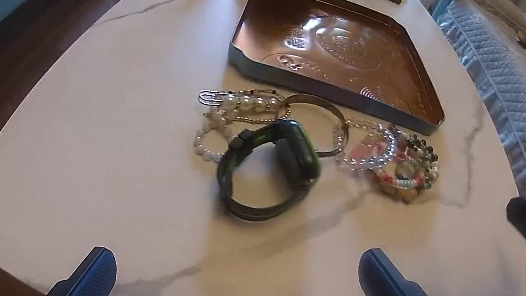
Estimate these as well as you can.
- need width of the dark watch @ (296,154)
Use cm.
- around 6.5 cm
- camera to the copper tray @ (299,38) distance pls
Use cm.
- around 31.9 cm
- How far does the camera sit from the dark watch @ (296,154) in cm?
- around 17.4 cm
